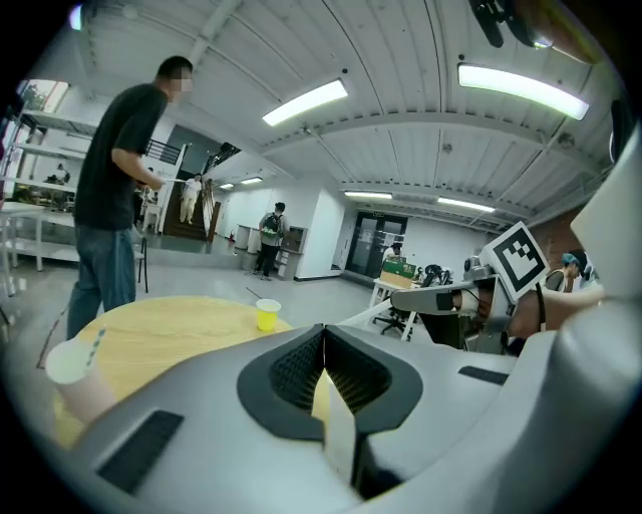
Distance from camera: which is greater, the surface at x=338, y=164 or the surface at x=350, y=194?
Answer: the surface at x=350, y=194
Distance from camera: which is greater, the surface at x=294, y=172 or the surface at x=248, y=185?
Answer: the surface at x=248, y=185
Distance from camera: which is greater, the surface at x=350, y=282 or the surface at x=276, y=214?
Answer: the surface at x=350, y=282
What's the distance to the surface at x=380, y=257 from the camera position? Answer in m.
Answer: 4.98 m
Judging from the image, how far is the surface at x=338, y=164 from the surface at x=380, y=257? Answer in m.
Answer: 3.27 m
What's the length of the vector from the surface at x=276, y=214 to the surface at x=294, y=172? Answer in m.
Answer: 1.75 m
